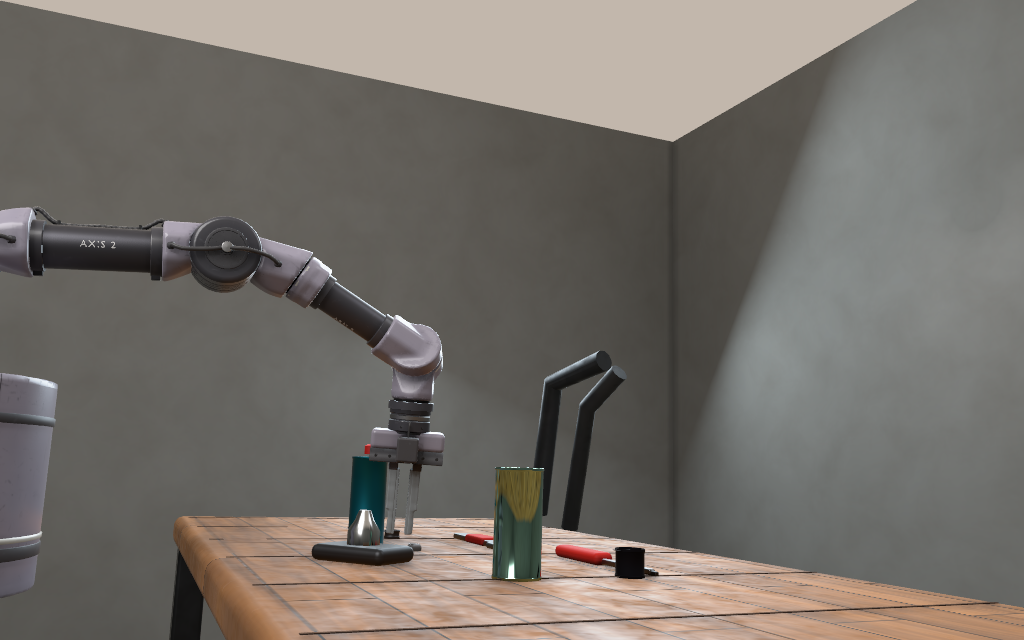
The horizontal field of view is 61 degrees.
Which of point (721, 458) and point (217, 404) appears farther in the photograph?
point (721, 458)

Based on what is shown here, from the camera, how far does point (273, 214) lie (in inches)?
139.16

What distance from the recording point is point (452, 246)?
150.92 inches

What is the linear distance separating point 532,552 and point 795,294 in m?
2.724

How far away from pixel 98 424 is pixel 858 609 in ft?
9.737

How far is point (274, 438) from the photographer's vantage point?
3.409m

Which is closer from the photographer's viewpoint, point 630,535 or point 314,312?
point 314,312

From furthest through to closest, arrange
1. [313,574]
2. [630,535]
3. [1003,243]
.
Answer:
[630,535] → [1003,243] → [313,574]

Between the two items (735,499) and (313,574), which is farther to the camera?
(735,499)

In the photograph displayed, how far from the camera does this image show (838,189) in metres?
3.301

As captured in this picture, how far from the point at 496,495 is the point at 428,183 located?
2939 millimetres

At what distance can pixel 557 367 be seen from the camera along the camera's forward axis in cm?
395.6

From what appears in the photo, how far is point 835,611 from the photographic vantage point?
2.785ft

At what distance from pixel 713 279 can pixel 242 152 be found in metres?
2.139

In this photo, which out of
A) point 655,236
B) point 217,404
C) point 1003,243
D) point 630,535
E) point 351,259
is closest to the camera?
point 1003,243

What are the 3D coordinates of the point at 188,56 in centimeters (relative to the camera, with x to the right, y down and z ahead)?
(-130.9, -106.6, 348.8)

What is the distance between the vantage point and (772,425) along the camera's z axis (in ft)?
11.528

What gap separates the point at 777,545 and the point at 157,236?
9.484 ft

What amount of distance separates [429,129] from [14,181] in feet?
5.429

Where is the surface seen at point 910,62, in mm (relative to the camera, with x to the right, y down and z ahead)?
(1405, -908, 3039)

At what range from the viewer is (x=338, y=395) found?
3.535 meters

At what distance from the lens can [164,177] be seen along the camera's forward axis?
338.4cm

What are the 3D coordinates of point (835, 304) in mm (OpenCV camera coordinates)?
(1222, -59, 3257)
